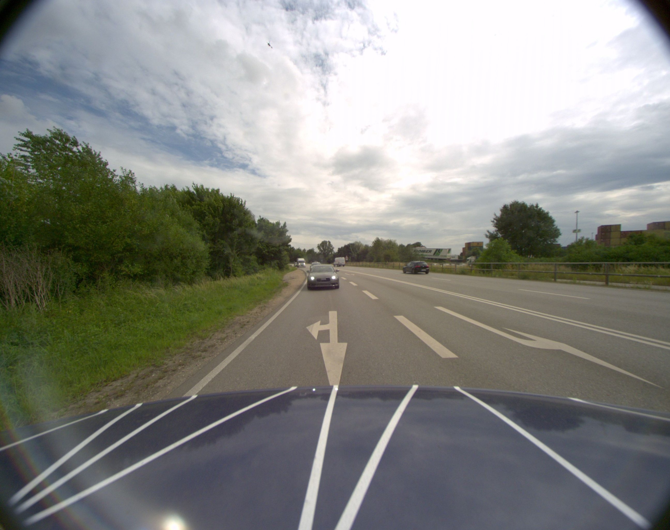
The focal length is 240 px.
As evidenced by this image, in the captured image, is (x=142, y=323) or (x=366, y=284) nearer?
(x=142, y=323)

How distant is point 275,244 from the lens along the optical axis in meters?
41.8

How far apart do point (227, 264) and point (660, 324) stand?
2460cm

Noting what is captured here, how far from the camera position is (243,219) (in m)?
23.8

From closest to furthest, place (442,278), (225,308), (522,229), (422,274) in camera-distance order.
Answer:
(225,308), (442,278), (422,274), (522,229)

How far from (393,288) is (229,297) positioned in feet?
28.6

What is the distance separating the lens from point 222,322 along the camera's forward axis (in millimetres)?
6917

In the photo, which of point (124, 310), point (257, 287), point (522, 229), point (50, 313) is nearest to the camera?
point (50, 313)

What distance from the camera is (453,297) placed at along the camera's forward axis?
32.7 ft

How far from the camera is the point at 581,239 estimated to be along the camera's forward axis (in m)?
35.3

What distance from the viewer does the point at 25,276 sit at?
597 centimetres

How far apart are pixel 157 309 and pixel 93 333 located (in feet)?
7.33

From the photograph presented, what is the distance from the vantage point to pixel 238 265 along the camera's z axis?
73.8 ft

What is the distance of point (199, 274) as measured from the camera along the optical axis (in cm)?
1631

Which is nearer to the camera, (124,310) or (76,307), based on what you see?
(76,307)

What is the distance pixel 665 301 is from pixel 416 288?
345 inches

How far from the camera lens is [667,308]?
7.03 meters

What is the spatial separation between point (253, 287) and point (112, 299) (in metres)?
9.16

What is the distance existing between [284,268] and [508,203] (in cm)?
4609

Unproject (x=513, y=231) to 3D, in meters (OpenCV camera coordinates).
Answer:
(32.64, -6.59, 43.34)

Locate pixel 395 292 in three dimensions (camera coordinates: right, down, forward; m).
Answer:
(3.01, 1.28, 12.06)

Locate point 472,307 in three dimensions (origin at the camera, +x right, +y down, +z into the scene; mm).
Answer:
(4586, 1334, 7914)

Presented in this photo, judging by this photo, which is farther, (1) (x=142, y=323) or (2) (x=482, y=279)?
(2) (x=482, y=279)
